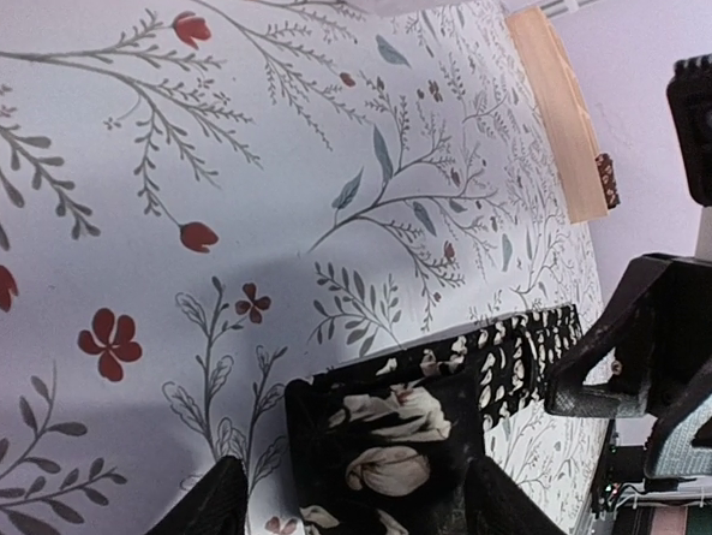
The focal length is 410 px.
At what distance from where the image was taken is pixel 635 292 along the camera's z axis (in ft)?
0.402

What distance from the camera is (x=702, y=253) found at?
0.440ft

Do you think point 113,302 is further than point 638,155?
No

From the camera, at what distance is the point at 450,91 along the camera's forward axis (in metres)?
0.267

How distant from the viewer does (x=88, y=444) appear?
0.078 metres

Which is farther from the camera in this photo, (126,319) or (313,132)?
(313,132)

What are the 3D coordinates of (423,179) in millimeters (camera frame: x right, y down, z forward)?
(36, -46, 211)

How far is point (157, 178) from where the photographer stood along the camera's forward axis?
0.342 ft

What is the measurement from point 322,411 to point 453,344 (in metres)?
0.110

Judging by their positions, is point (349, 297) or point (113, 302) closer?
point (113, 302)

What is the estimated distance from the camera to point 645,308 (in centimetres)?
12.2

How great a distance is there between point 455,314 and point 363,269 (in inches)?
2.94

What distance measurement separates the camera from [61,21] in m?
0.083

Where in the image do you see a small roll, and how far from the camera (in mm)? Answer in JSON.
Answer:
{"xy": [382, 456], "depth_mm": 95}

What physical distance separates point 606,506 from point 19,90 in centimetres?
70.6

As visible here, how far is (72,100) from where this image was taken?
0.086m

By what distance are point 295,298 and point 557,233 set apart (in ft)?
1.266

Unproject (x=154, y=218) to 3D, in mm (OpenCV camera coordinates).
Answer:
(-55, -13, 102)
